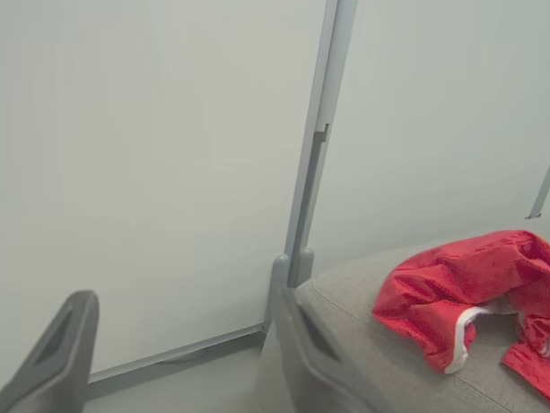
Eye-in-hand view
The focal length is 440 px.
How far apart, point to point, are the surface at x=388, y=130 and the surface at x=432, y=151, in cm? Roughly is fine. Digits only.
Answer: 18
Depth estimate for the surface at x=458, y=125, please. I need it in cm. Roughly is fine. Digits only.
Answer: 118
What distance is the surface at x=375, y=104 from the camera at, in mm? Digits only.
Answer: 981
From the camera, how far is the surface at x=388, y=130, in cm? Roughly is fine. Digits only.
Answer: 103
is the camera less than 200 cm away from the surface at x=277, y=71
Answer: yes
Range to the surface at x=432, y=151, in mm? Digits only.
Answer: 1158
